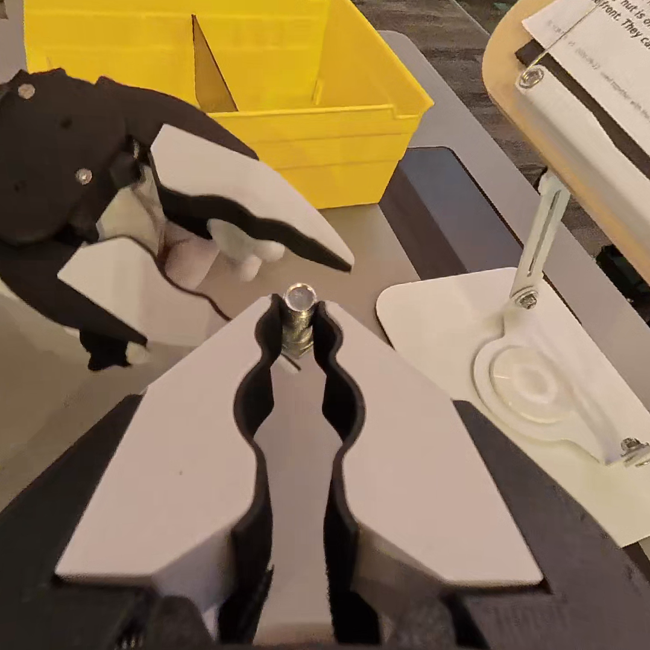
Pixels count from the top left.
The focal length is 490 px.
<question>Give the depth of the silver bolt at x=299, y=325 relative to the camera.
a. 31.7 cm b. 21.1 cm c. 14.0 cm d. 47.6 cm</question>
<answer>c.</answer>
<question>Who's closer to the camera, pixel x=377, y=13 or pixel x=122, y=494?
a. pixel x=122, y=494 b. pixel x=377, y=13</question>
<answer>a.</answer>
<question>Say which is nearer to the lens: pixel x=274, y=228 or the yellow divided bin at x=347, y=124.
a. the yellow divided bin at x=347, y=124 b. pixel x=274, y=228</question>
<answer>b.</answer>
